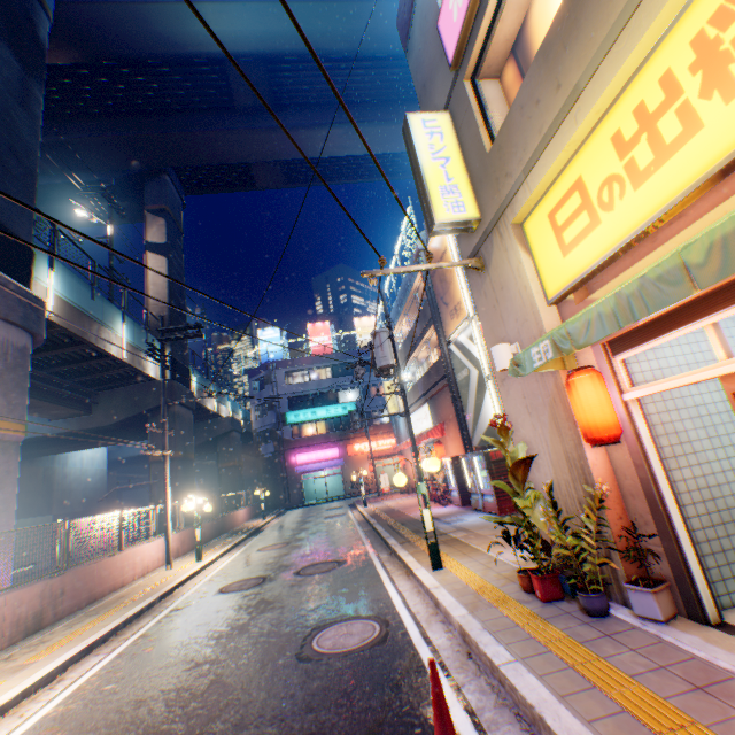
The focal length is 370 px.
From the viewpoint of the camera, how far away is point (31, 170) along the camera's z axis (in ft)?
40.7

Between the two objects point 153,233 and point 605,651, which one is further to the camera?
point 153,233

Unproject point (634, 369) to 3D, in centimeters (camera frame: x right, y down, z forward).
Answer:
(348, 2, 479)

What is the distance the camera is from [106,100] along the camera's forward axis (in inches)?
867

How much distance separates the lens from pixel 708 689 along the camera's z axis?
2932 mm

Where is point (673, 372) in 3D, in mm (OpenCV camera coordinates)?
(4021, 68, 4828)

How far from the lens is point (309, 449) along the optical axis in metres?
39.9

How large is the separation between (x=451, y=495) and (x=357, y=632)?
11.3m

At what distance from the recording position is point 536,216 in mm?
5266

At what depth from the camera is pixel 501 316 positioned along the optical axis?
6387 millimetres

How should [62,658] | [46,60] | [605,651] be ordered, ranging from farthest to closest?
[46,60] > [62,658] > [605,651]

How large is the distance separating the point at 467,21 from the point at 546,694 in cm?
886

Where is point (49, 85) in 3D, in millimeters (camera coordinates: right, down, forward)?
(-17929, -15919, 20750)

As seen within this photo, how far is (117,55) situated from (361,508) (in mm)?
27505

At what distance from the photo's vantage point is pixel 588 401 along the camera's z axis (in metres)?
4.52

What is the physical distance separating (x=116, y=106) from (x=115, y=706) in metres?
29.5

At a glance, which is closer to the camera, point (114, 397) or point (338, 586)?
point (338, 586)

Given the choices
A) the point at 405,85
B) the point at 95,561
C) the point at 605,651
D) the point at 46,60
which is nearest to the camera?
the point at 605,651

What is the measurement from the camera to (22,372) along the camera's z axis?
1070 cm

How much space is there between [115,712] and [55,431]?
20841 millimetres

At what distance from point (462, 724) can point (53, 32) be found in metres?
28.3

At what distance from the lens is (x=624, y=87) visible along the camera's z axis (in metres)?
3.67

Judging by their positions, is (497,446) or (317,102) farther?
(317,102)
